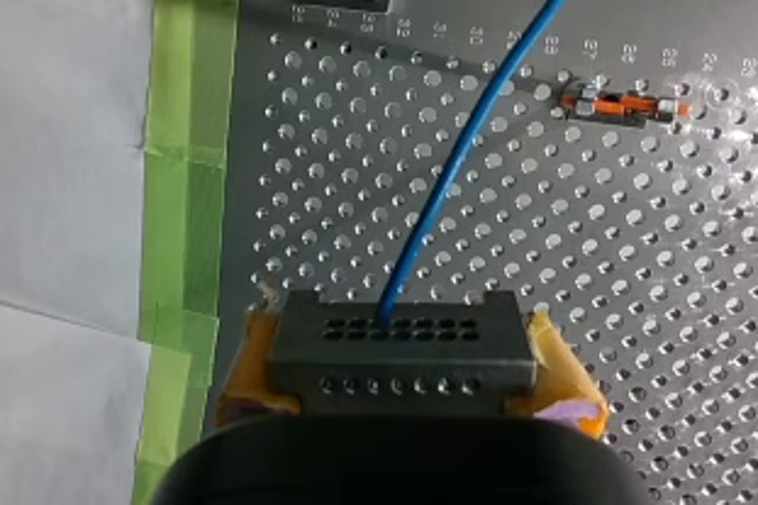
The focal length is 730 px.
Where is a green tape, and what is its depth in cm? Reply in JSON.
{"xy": [196, 10], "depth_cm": 41.6}
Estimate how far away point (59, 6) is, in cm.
43.1
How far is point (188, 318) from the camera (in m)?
0.455
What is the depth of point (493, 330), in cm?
12.5
